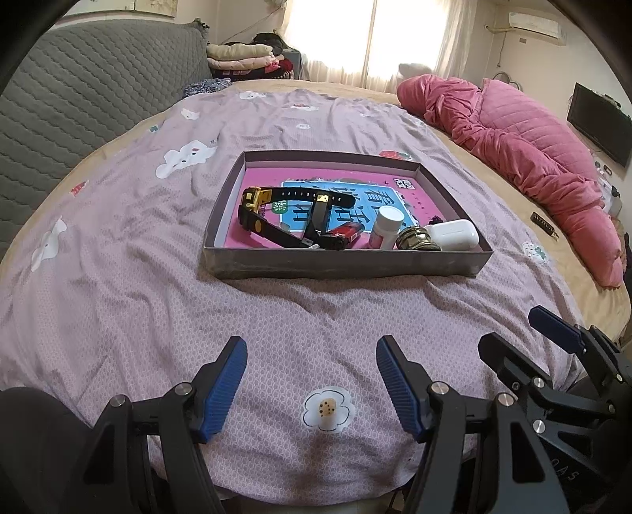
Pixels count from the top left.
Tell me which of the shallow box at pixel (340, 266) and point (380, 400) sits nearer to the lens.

point (380, 400)

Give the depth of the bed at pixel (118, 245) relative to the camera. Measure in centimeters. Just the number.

22.5

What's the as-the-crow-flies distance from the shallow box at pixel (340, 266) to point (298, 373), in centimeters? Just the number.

10.0

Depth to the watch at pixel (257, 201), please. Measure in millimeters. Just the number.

228

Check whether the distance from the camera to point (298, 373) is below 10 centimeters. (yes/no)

No.

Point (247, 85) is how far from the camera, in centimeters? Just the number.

105.5

